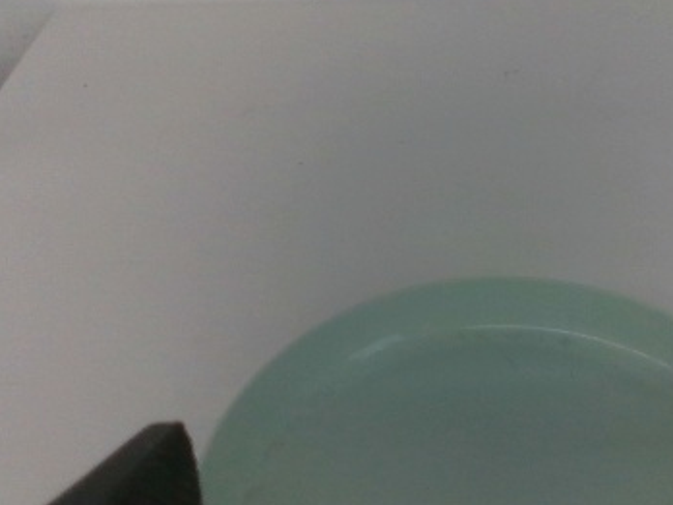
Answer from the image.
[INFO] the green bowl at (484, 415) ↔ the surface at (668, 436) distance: 6.0cm
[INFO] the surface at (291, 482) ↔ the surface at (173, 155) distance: 22.4cm
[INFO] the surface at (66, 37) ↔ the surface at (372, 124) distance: 23.7cm
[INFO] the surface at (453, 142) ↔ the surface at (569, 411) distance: 19.1cm
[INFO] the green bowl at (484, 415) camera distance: 29.0cm
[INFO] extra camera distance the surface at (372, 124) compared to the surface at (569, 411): 17.7cm
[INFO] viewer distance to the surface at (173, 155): 45.4cm
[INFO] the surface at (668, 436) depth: 27.4cm
